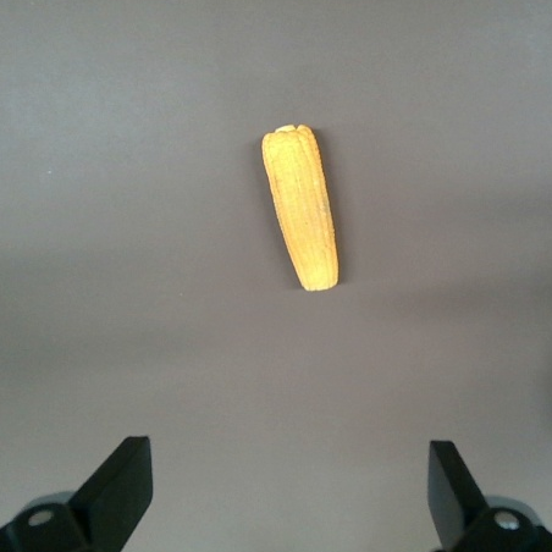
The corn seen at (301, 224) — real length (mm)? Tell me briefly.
It measures roughly 154 millimeters.
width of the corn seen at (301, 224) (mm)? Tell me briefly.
49 millimeters or so.
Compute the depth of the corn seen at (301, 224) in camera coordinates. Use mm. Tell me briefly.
It's about 430 millimeters away.
